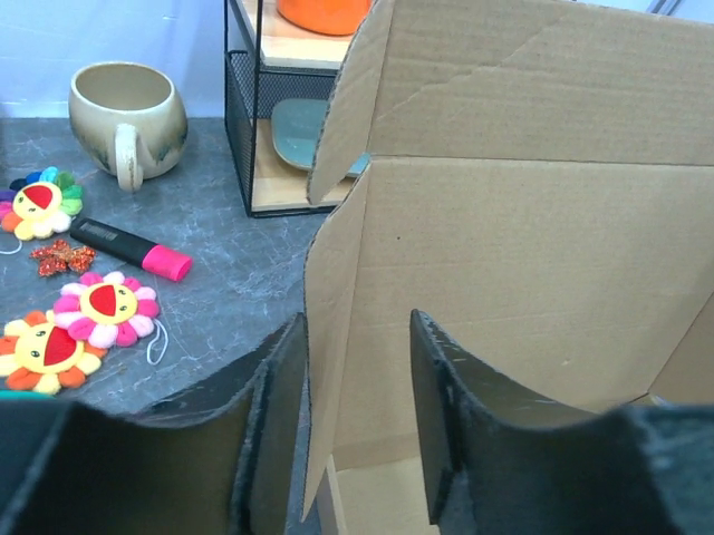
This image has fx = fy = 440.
(1) To close the horizontal gap between the beige mug and the gripper by moving only the gripper, should it be shifted right or left?
Solution: left
(2) Would the centre of the photo get closer to the beige mug if the beige mug were nudged slightly rightward?
Solution: yes
